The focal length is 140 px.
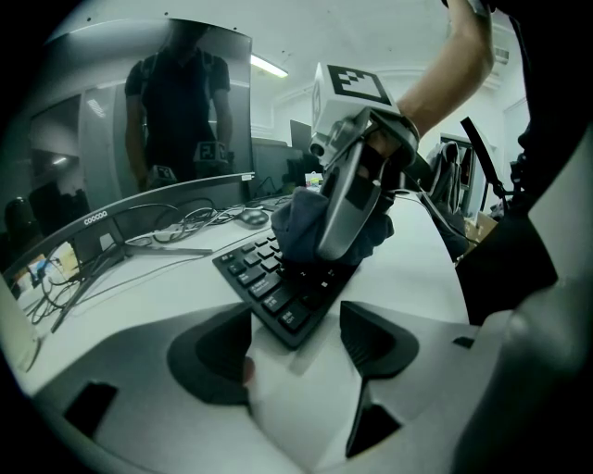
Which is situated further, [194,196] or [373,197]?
[194,196]

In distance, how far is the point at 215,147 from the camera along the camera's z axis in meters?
0.223

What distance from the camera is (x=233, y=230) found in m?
0.293

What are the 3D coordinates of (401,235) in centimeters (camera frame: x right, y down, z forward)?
(21.6, 0.0, 25.2)

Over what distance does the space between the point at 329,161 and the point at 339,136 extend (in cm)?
4.2

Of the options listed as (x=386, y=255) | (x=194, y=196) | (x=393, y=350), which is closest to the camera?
(x=393, y=350)

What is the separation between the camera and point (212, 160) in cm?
22.5

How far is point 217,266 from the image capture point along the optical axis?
0.138 m

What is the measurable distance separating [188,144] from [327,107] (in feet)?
0.805

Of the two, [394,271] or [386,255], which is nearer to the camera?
[394,271]

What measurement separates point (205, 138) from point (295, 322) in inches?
12.62

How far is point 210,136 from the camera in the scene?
0.686ft

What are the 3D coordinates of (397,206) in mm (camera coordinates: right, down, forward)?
(384, -111, 464)

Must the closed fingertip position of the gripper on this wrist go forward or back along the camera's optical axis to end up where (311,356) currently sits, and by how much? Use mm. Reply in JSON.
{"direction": "back", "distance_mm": 27}

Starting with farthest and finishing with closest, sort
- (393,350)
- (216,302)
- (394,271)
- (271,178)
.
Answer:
(271,178), (394,271), (216,302), (393,350)

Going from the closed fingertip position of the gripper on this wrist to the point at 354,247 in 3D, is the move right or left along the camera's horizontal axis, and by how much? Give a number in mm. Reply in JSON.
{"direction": "right", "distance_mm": 48}

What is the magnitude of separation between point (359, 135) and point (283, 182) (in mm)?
519

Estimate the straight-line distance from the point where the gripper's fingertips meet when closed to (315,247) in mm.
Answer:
45

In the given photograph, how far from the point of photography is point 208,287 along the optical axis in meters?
0.144

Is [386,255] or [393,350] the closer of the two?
[393,350]

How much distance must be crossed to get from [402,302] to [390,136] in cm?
15.7

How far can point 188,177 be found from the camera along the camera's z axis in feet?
0.658

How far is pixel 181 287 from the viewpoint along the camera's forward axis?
13.8 cm

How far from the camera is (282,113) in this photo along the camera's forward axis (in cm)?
242.2

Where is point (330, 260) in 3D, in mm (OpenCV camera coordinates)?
(30, 23, 123)

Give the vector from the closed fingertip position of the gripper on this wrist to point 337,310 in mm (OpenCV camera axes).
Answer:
(30, 17, 9)

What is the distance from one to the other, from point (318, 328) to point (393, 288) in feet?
0.323
